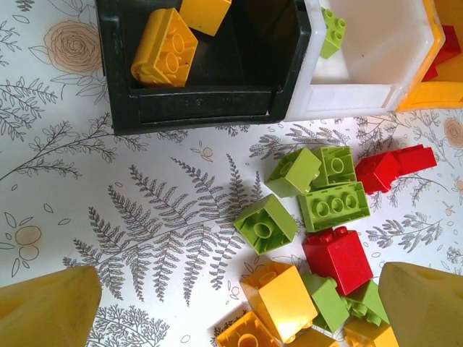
A stop to keep the red block at pixel (335, 253) from being dragged toward the gripper should go on which side of the red block at pixel (335, 253), right or left, in the camera's view?
left
If the camera had to face away from the red block at pixel (335, 253), which way would it rotate, right or left?
left
